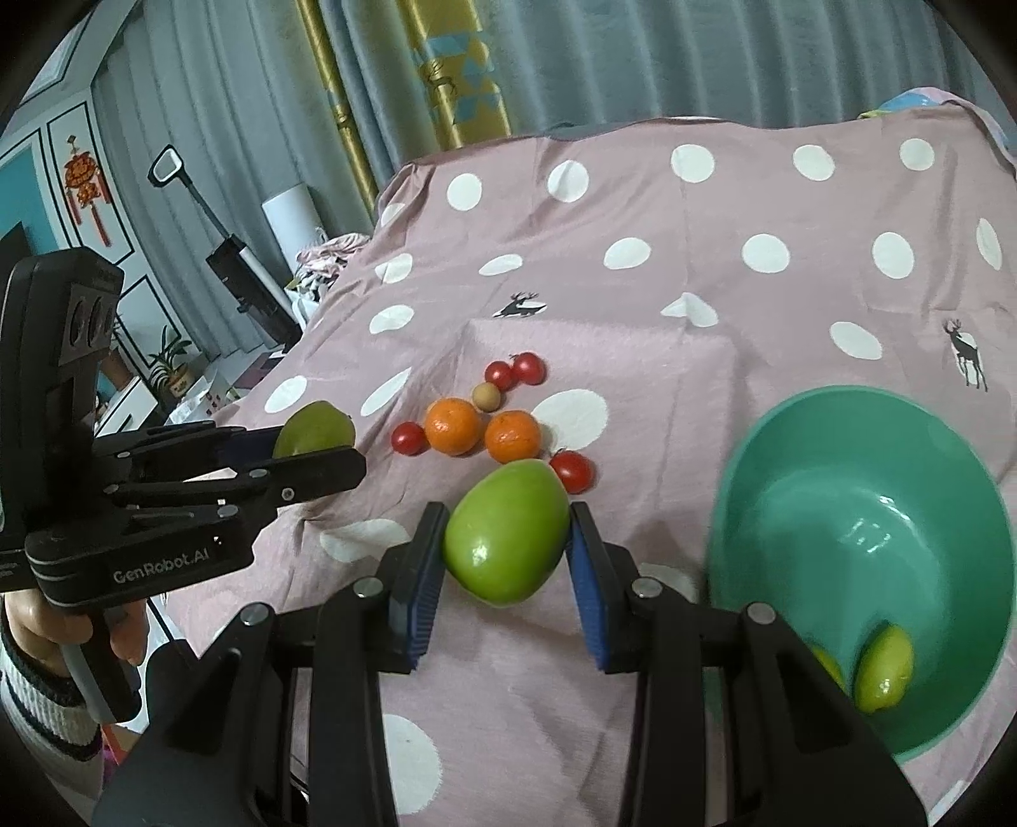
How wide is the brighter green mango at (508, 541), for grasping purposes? approx. 39mm
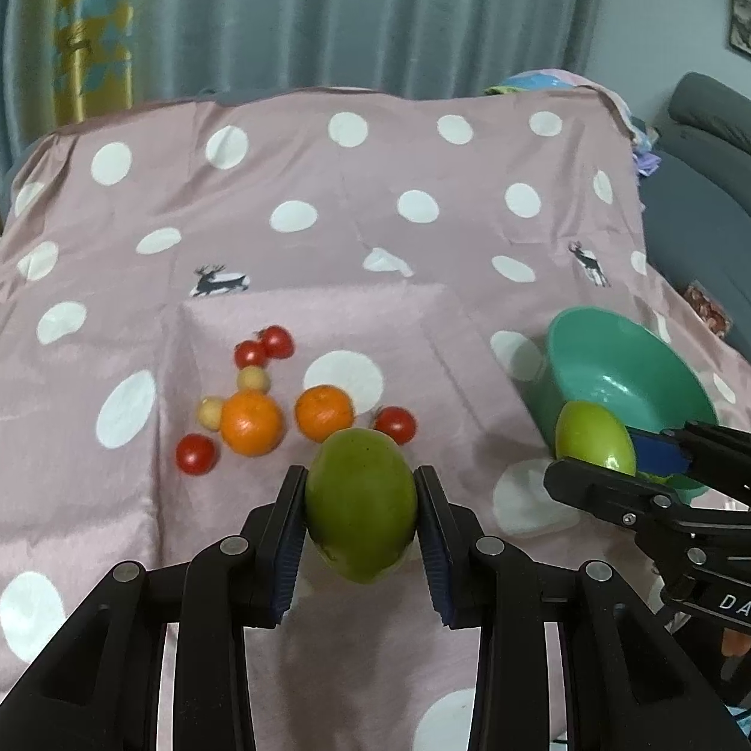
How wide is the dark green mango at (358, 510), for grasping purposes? approx. 31mm
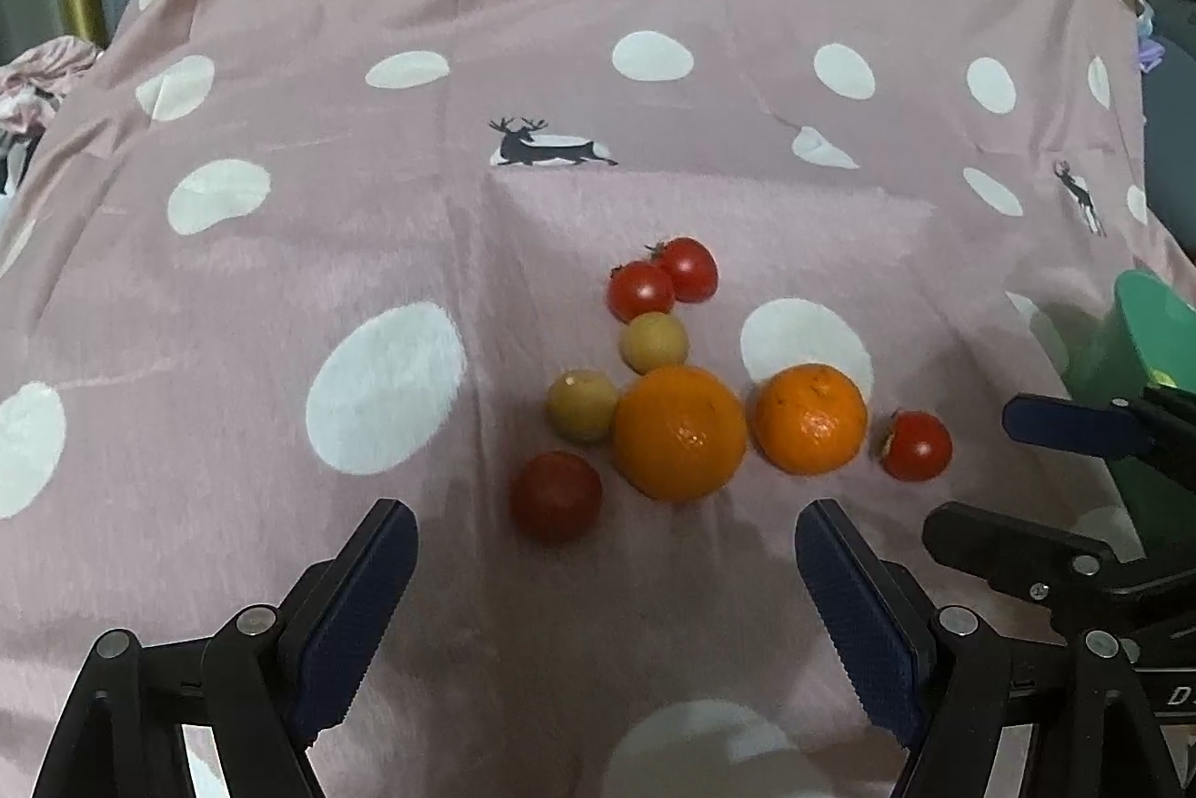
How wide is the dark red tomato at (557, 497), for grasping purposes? approx. 30mm
